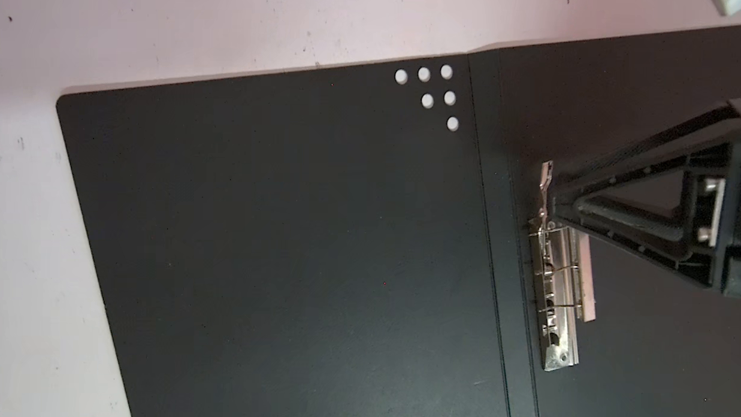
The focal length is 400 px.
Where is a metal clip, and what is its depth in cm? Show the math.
Position in the image: (560, 247)
Edges: (534, 267), (589, 262)
Size in the image = √((589 - 534)² + (267 - 262)²) = 55 px
True size ≈ 3.6 cm
Distance from the camera = focal length · true size / size in the image = 400 · 3.6 / 55 = 26.2 cm
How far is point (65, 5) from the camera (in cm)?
21.0
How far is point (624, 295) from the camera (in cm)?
29.2
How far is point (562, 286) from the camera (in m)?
0.274
